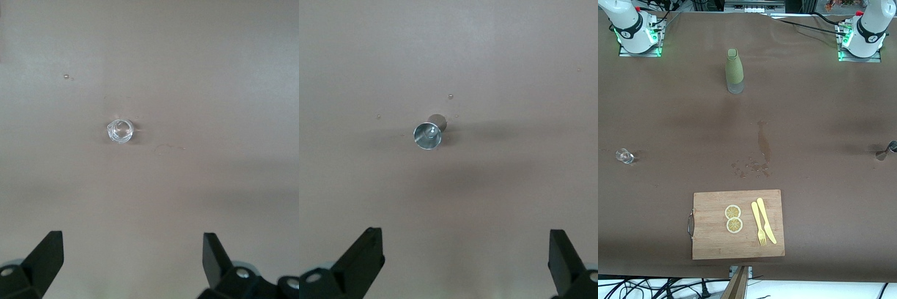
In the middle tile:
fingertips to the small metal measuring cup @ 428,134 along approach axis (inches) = 14
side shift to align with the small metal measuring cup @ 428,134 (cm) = 9 to the left
